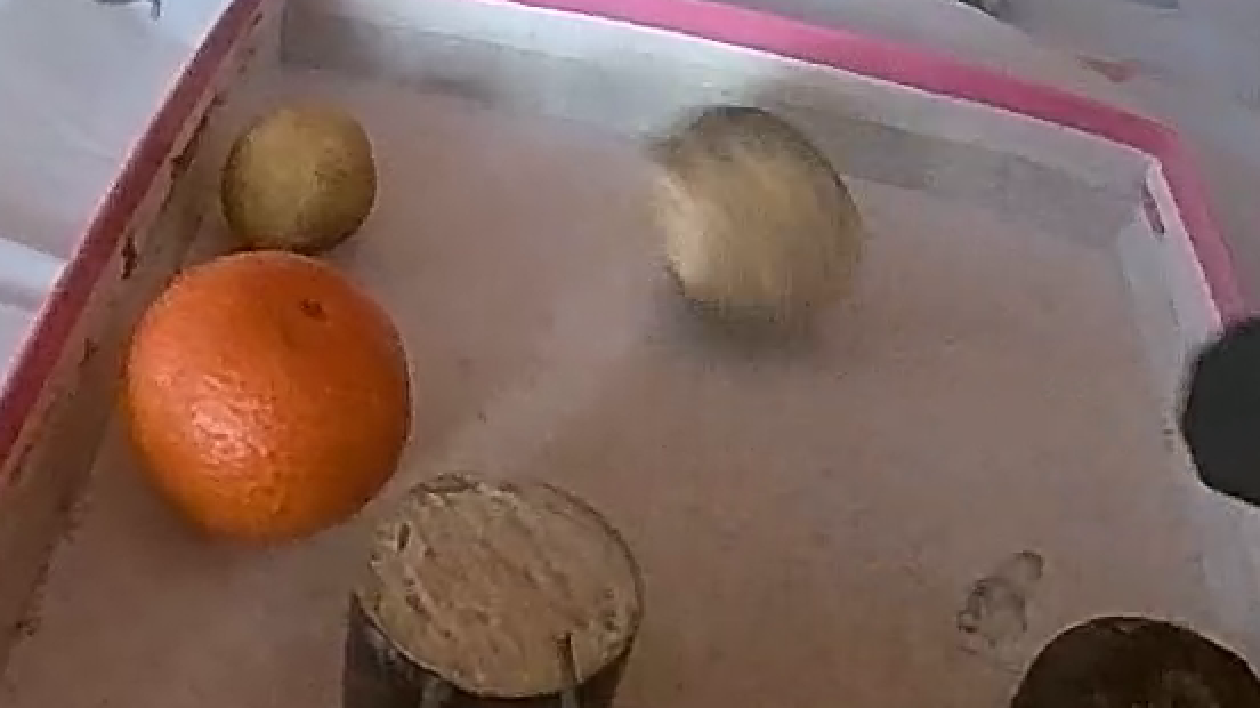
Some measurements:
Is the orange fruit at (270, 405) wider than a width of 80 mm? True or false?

False.

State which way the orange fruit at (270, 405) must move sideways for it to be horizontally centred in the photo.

Right.

